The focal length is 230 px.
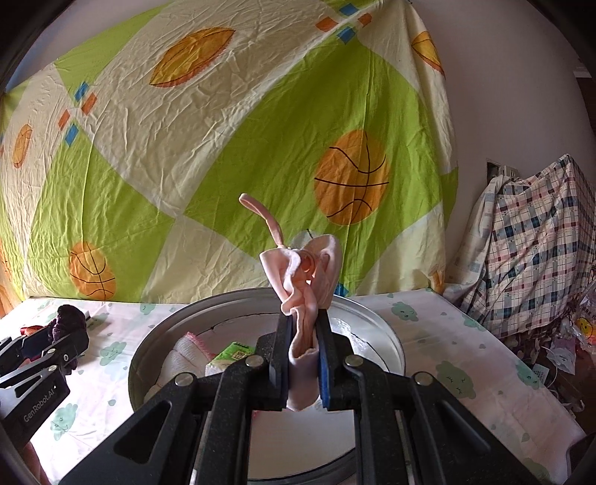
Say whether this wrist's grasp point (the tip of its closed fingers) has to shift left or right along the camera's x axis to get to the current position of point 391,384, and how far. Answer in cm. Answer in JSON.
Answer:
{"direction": "right", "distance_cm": 3.2}

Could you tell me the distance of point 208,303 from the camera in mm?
290

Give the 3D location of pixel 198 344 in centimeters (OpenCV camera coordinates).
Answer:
(-11.3, 9.7, 22.3)

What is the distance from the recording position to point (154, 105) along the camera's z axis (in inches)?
10.21

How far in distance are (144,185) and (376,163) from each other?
1.296ft

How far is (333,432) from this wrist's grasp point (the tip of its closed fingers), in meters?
0.13

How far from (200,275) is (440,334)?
421 mm

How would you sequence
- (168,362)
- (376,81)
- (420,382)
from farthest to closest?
(376,81) > (168,362) > (420,382)

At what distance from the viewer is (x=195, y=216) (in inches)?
13.74

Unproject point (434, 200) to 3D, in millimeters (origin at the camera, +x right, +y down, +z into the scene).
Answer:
(240, -101, 351)

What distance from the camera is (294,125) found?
0.33 metres

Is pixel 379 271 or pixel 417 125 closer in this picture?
pixel 417 125

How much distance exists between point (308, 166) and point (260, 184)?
8.3cm

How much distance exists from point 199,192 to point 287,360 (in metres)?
0.33

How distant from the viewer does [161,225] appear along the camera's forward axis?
0.34m

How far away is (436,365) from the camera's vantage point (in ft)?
0.76

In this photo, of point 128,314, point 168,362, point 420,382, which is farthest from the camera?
point 128,314

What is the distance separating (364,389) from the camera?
0.06 meters

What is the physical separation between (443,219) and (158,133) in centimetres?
51.5

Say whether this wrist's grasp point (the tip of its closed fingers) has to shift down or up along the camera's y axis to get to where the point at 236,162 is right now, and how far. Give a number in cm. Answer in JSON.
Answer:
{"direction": "up", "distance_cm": 18.5}

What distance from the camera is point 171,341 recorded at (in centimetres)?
23.3

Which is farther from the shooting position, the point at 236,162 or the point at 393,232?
the point at 393,232

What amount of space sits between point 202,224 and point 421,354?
0.39 meters

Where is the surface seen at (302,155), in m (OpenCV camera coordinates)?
(0.003, -0.165, 0.350)

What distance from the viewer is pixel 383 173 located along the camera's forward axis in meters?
0.36

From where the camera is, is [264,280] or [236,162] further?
[264,280]

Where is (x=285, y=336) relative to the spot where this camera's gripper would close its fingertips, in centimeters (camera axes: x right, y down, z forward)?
(-0.7, -0.3, -3.6)
